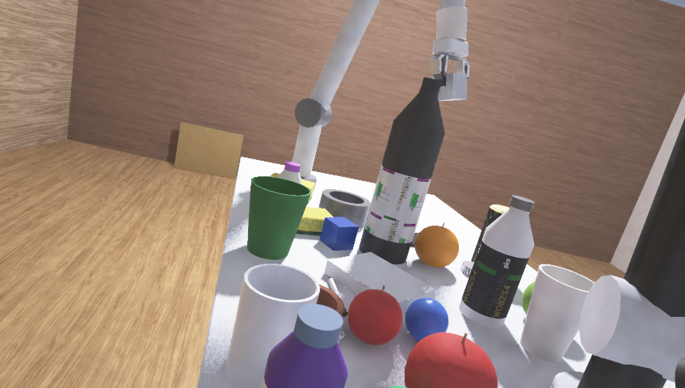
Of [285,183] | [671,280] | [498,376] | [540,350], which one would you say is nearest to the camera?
[671,280]

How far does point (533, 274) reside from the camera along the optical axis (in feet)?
2.782

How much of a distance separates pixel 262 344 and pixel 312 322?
0.104 metres

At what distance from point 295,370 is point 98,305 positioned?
1.779m

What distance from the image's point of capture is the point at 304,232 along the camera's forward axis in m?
0.746

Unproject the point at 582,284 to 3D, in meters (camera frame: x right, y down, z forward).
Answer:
(0.314, 0.118, 0.547)

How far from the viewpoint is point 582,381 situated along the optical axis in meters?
0.415

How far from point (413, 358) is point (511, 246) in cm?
25.1

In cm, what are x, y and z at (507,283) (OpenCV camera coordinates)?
(22.3, 12.0, 56.4)

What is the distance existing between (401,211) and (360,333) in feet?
0.913

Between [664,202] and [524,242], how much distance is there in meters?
0.194

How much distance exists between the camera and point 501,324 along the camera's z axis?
58.6 cm

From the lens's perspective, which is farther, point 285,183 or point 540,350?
point 285,183

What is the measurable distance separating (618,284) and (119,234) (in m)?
2.480

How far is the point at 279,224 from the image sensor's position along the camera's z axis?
1.953 feet

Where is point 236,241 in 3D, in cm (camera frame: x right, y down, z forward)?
(-16.5, 7.3, 64.9)

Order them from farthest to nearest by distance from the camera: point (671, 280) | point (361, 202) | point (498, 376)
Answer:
point (361, 202), point (498, 376), point (671, 280)

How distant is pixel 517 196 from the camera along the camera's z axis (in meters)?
0.573

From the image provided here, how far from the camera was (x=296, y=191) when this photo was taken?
65.7cm

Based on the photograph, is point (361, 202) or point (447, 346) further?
point (361, 202)

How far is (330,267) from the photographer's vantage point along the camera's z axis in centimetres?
60.6

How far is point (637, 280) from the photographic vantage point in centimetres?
37.8
